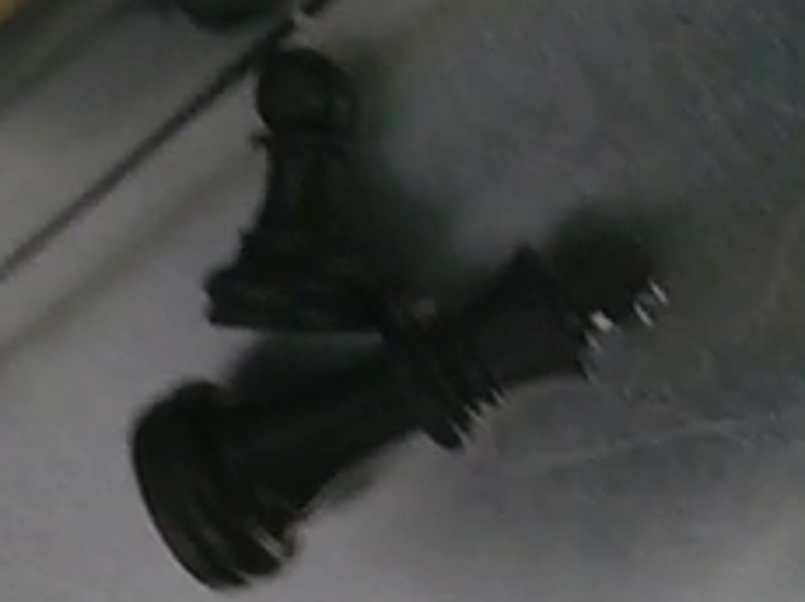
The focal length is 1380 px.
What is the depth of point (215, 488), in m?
0.127
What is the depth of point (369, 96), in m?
0.125
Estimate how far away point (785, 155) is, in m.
0.117
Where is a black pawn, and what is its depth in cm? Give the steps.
Position in the image: (292, 281)
Opposite edges: (295, 50), (295, 330)
Size in the image = 330 − 50 = 280 px
Real size ≈ 2.5 cm
Distance from the camera = focal length × real size / size in the image = 1380 × 2.5 / 280 = 12.3 cm
